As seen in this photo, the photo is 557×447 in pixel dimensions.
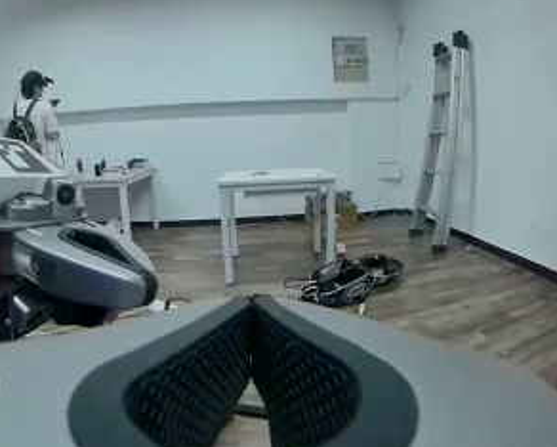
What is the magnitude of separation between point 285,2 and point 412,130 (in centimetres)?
208.9

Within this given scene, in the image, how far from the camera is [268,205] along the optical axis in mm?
3465

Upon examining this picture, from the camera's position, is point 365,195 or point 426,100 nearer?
point 426,100

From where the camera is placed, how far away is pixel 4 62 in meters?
2.323

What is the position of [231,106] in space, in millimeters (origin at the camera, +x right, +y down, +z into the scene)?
(-518, -1299, 2994)

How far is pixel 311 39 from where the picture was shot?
282.7 centimetres

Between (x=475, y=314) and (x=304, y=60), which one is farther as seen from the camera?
(x=304, y=60)

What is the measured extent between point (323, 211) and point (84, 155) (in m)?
2.815

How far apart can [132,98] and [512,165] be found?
12.149 ft

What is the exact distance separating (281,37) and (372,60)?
3.723ft

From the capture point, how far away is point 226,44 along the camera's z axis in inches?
107.38

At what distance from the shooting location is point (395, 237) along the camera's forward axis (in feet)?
9.256

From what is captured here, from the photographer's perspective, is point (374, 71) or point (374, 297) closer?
point (374, 297)

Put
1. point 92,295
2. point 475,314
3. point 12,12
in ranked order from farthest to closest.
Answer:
point 12,12 → point 475,314 → point 92,295

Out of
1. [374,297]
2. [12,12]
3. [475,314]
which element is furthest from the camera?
[12,12]

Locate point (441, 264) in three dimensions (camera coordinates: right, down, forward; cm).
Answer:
(129.3, 36.3, 220.1)

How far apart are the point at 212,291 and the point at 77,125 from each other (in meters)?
2.619

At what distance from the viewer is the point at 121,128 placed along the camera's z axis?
2.909 m

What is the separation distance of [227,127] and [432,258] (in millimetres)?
2426

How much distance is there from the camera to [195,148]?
309.8 cm

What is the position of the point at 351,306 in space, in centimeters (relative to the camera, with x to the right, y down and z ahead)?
(44.0, 50.6, 174.9)

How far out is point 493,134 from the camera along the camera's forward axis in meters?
2.007

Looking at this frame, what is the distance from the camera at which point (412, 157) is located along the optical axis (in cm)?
313.0
